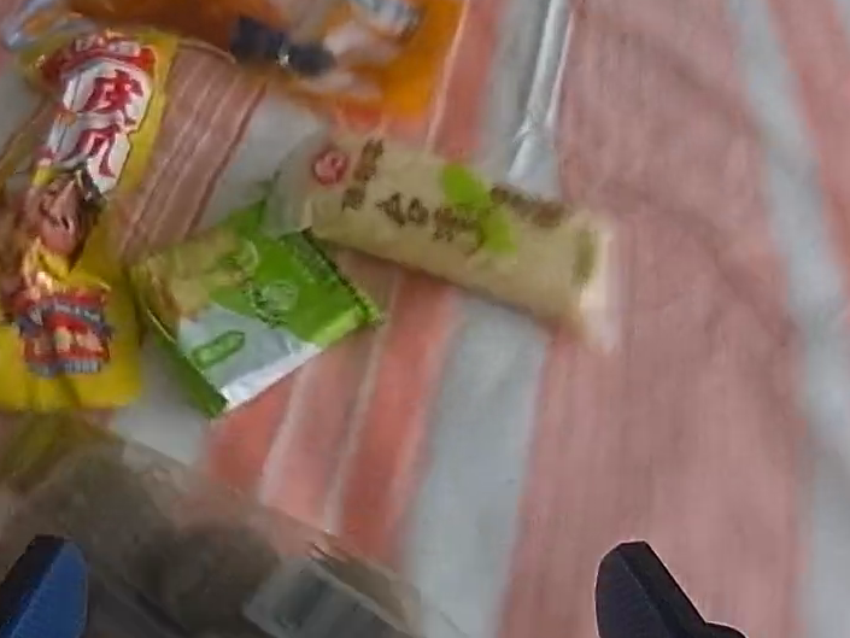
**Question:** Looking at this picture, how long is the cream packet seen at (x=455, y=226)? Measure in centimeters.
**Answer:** About 9.9 centimeters.

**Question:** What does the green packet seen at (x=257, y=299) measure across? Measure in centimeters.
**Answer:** About 5.1 centimeters.

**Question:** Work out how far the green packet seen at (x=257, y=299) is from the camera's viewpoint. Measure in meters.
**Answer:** About 0.198 meters.

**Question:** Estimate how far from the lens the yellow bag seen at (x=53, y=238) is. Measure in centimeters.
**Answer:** About 19.6 centimeters.

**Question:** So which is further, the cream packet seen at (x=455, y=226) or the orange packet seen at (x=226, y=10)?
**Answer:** The orange packet.

